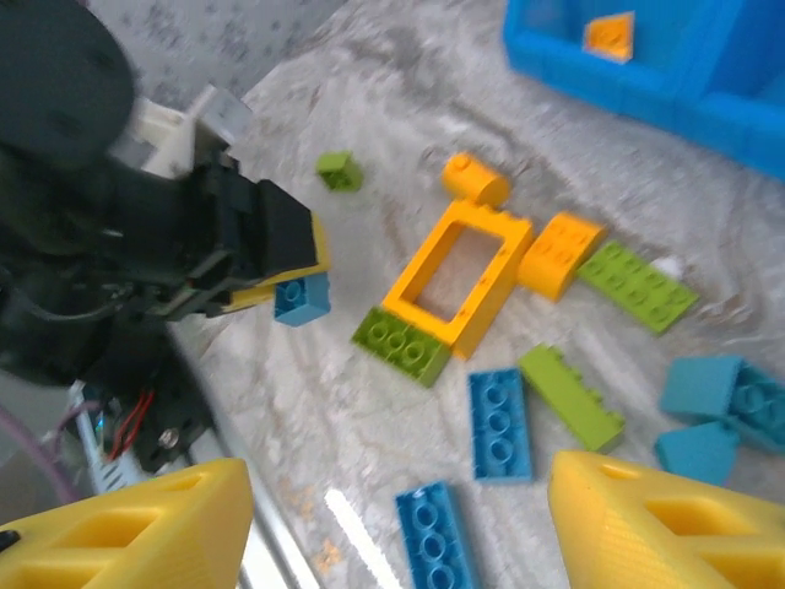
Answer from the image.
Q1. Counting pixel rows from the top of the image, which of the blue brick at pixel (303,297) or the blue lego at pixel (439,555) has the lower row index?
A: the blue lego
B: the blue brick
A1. B

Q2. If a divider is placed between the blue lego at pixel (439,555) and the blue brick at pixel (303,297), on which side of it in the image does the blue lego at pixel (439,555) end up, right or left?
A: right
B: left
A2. A

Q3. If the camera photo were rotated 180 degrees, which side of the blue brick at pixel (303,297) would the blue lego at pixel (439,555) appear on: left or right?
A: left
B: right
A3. A

